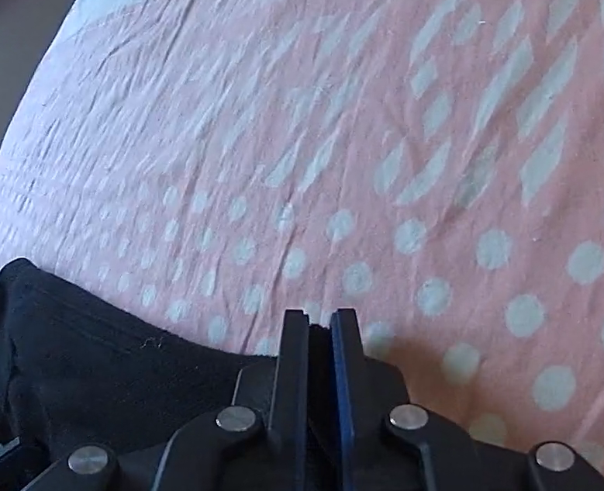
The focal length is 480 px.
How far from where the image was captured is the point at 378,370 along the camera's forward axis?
0.104 m

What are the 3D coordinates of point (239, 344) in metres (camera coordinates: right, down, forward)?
(-0.020, 0.033, 0.154)

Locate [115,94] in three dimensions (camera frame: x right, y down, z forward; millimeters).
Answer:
(-129, -101, 298)

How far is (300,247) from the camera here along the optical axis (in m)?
0.150

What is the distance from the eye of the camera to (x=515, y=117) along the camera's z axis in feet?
0.377

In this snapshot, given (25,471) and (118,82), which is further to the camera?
(118,82)

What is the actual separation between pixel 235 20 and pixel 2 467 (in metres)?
0.269

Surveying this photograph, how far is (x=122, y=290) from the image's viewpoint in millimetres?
210

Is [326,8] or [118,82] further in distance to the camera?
[118,82]

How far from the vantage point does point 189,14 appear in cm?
26.2

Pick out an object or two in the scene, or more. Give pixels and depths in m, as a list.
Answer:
- pants (91, 364): 0.192 m

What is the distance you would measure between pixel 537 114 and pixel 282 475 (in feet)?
0.343

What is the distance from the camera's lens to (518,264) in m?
0.105

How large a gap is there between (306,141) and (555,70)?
86 mm

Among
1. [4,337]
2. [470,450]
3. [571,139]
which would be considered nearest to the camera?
[470,450]

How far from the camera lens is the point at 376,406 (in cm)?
9.2

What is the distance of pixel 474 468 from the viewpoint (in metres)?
0.072

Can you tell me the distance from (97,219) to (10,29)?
4.092ft
